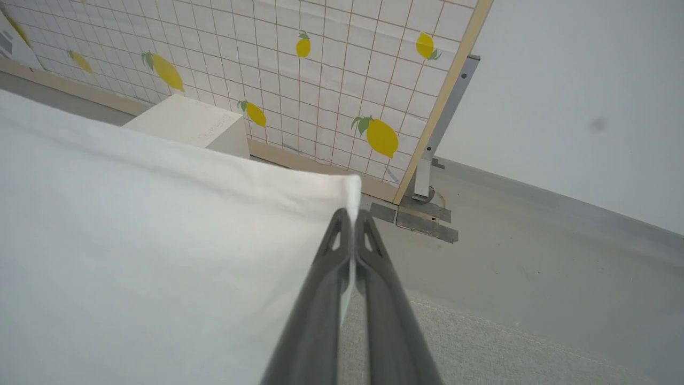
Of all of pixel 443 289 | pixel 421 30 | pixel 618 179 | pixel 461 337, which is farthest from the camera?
pixel 618 179

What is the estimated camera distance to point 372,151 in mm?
619

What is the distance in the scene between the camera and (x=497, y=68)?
567mm

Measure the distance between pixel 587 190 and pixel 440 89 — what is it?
561 millimetres

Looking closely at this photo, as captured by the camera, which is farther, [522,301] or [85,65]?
[85,65]

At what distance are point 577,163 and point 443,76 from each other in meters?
0.48

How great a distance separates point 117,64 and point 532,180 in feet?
3.87

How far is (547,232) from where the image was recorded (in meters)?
0.72

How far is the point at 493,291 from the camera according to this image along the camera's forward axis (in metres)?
0.58

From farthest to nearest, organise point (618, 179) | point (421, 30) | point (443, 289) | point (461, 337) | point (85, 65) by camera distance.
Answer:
point (85, 65)
point (618, 179)
point (443, 289)
point (421, 30)
point (461, 337)

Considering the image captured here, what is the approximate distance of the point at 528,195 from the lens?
759mm

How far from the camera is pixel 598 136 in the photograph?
0.59m

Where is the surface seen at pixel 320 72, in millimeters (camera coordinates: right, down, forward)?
(-40, -238, 528)

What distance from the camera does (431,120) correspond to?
52.1 cm

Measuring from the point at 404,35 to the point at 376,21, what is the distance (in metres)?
0.05

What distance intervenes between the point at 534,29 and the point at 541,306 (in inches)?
22.78

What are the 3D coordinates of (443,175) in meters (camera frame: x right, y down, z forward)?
(0.306, -0.048, 0.788)

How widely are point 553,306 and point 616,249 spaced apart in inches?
13.46

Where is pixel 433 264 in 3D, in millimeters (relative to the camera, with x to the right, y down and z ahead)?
(213, 169, 606)

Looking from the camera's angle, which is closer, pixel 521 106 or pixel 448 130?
pixel 521 106

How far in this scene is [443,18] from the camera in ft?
1.32

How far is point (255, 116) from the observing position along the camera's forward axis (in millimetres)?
666

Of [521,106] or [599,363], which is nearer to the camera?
[599,363]
